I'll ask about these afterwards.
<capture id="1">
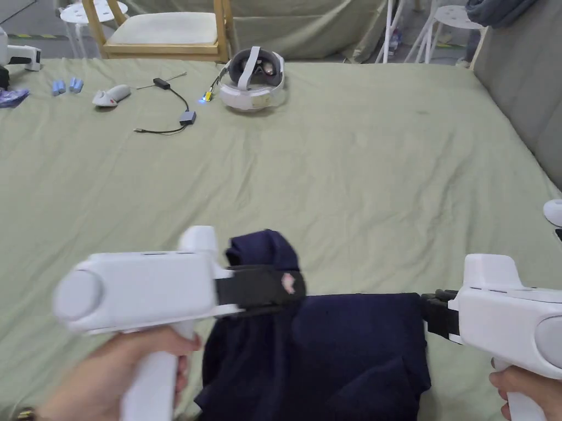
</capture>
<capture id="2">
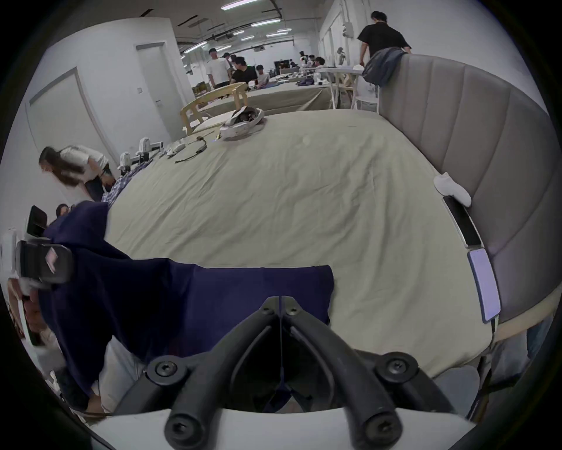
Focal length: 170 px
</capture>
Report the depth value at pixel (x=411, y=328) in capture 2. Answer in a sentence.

The estimated depth of pixel (x=411, y=328) in capture 2 from the camera is 17.0 centimeters.

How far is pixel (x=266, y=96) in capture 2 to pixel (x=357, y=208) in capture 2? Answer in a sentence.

Pixel (x=357, y=208) in capture 2 lies at a distance from pixel (x=266, y=96) in capture 2 of about 194.1 centimeters.

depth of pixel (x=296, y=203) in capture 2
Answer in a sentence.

Pixel (x=296, y=203) in capture 2 is at a depth of 36.6 centimeters.

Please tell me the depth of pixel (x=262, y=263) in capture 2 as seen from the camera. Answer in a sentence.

The camera depth at pixel (x=262, y=263) in capture 2 is 29.2 centimeters.

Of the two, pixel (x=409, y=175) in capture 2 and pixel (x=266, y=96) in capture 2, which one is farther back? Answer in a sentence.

Looking at pixel (x=409, y=175) in capture 2 and pixel (x=266, y=96) in capture 2, the one further back is pixel (x=266, y=96) in capture 2.

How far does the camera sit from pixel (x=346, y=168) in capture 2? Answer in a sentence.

Pixel (x=346, y=168) in capture 2 is at a depth of 41.3 centimeters.

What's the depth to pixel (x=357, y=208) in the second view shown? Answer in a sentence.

Along the camera's viewing axis, pixel (x=357, y=208) in the second view shown is 32.8 centimeters out.

